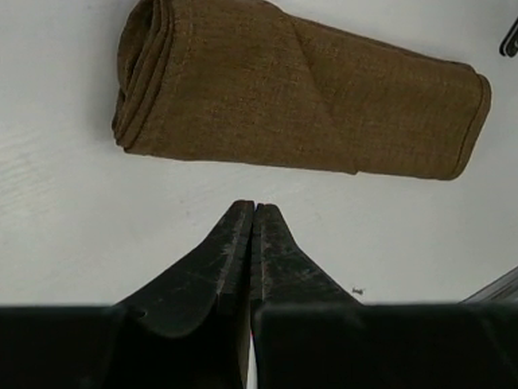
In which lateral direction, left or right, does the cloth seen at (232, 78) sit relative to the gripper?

For the cloth seen at (232, 78), it's left.

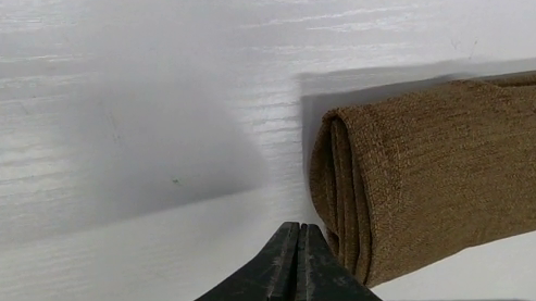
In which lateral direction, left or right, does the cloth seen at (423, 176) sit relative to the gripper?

For the cloth seen at (423, 176), it's right.

